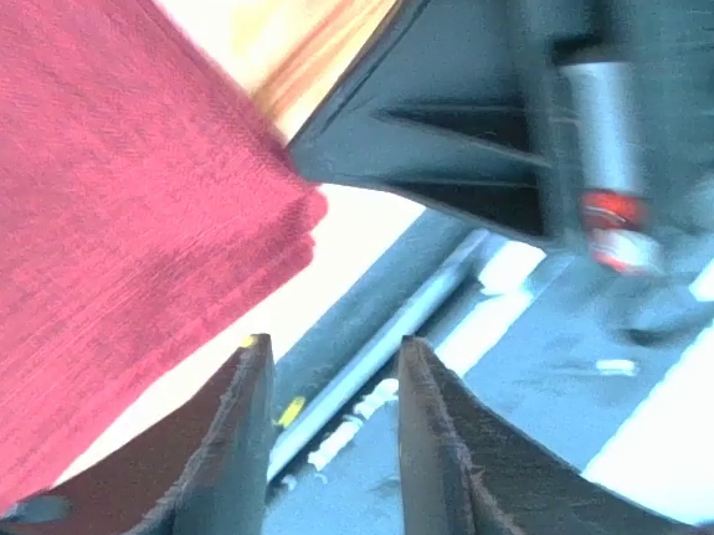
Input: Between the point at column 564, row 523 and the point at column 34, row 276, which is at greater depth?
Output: The point at column 34, row 276.
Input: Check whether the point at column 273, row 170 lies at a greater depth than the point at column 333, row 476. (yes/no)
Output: No.
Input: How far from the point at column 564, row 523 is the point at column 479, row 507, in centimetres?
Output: 0.8 centimeters.
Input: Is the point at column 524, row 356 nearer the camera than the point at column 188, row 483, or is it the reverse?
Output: The point at column 188, row 483.
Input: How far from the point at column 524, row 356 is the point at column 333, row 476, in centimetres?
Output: 8.5 centimeters.
